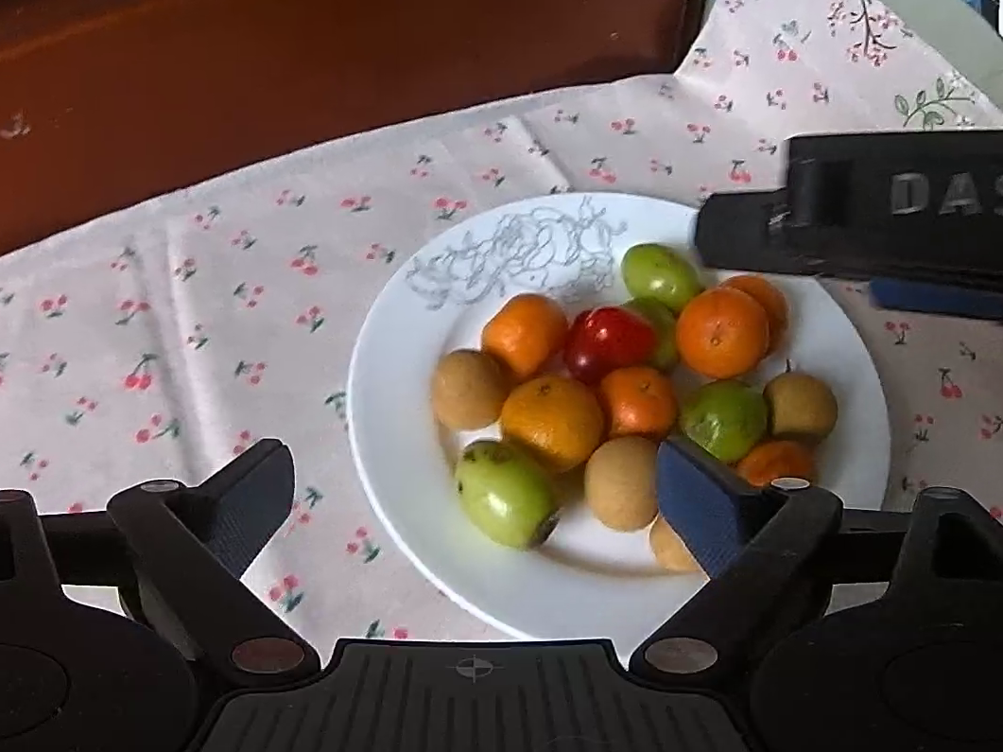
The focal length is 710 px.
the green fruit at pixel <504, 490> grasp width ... 36 millimeters
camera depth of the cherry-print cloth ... 280 millimeters
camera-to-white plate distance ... 204 millimeters
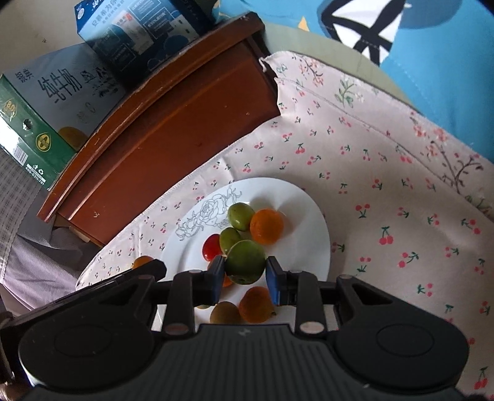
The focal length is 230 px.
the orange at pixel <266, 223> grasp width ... 31 millimeters
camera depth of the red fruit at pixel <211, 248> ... 238 millimeters
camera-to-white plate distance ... 197 millimeters
